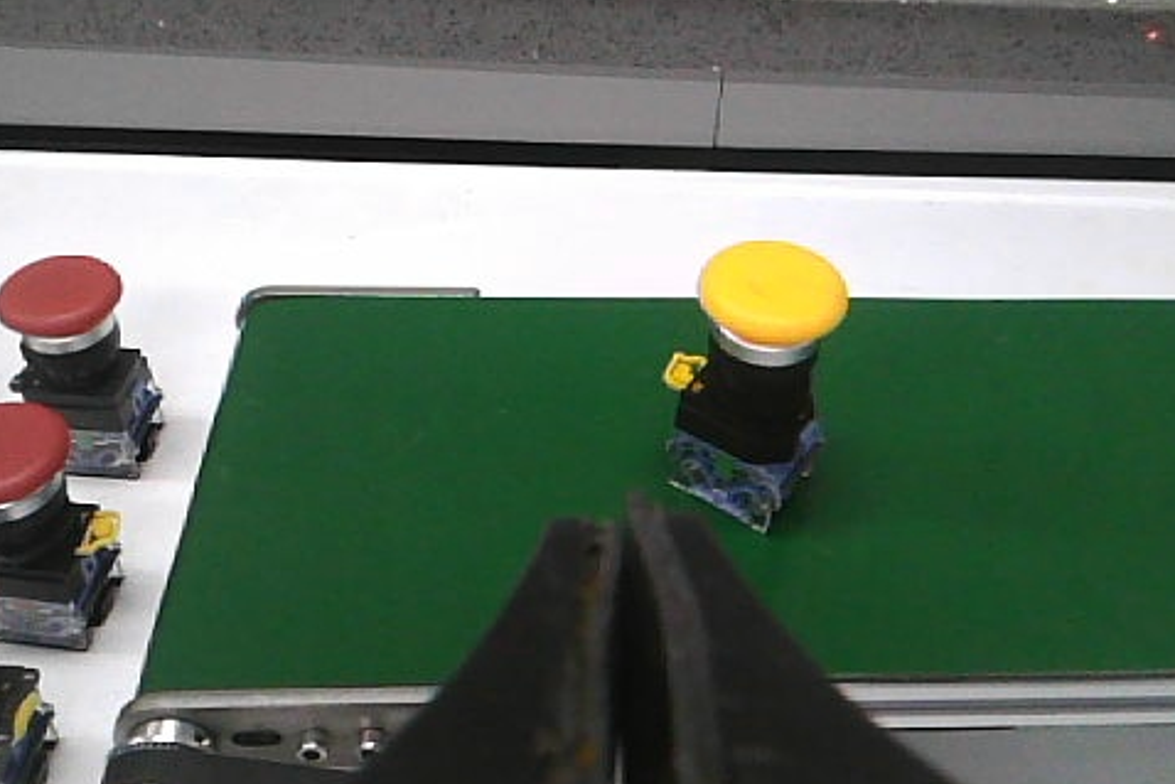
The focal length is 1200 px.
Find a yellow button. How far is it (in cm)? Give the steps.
Pixel: (775, 293)
Endpoints: (701, 294), (846, 294)
Apparent span = 846 - 701 = 145 px
Actual span ≈ 3.7 cm
Distance = focal length * actual span / apparent span = 1200 * 3.7 / 145 = 30.6 cm
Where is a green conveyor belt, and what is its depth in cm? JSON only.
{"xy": [1065, 485], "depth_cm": 35.5}
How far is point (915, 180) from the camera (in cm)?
60.2
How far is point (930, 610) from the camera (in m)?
0.319
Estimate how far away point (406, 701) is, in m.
0.293
